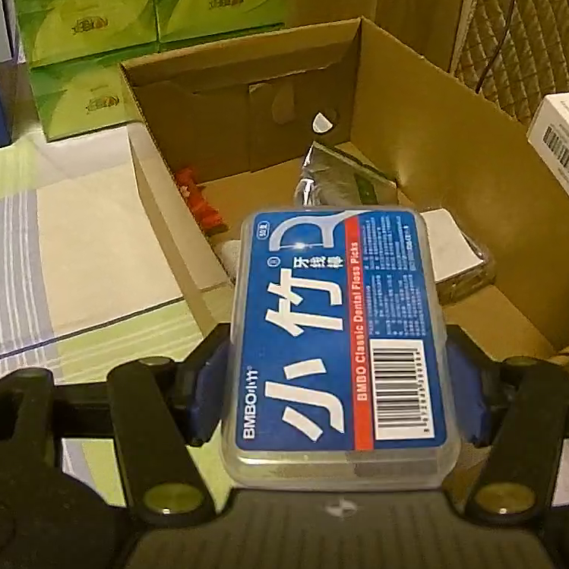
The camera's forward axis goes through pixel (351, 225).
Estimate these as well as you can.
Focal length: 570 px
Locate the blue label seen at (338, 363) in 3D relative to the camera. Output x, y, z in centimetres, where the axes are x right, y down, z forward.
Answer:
-0.1, 3.7, 12.7
